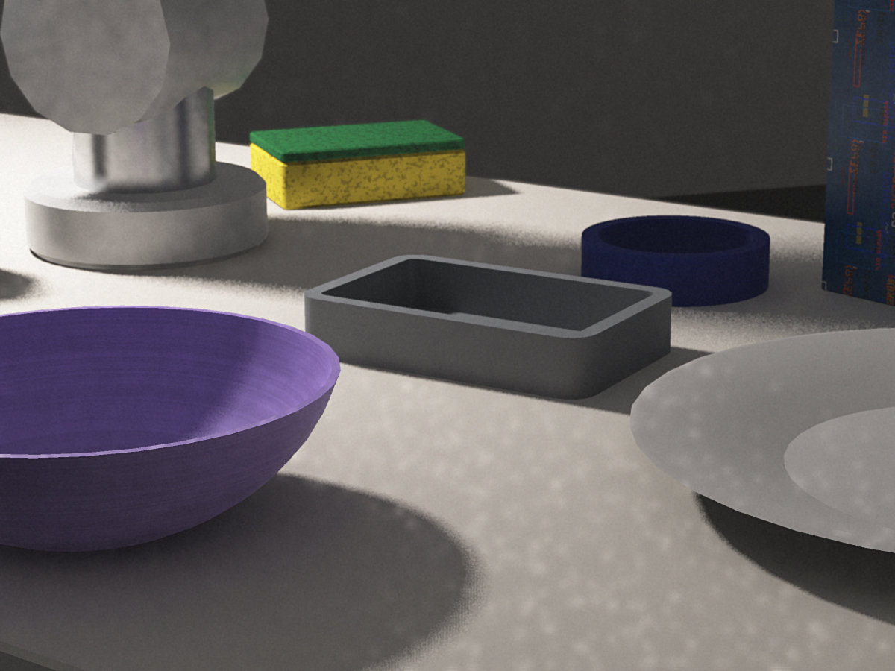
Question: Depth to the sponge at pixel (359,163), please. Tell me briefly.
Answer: The sponge at pixel (359,163) sits about 117.1 cm away.

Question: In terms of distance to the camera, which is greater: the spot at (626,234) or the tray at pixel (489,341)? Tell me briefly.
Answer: The spot at (626,234), it's more distant.

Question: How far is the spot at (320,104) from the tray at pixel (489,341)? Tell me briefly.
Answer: Just about 311.7 cm.

